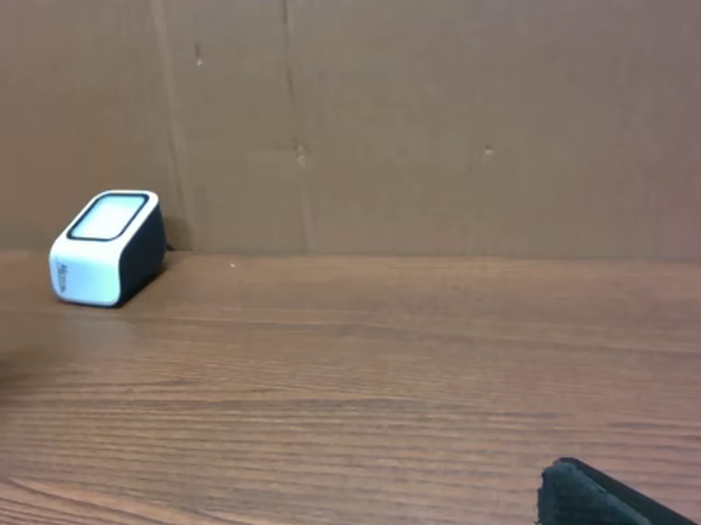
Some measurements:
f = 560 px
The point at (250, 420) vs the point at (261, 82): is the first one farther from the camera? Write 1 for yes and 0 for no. 0
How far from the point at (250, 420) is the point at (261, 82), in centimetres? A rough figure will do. About 36 centimeters.
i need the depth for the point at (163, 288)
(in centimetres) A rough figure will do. About 59 centimeters.
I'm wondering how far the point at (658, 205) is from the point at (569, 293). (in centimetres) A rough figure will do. About 13 centimeters.
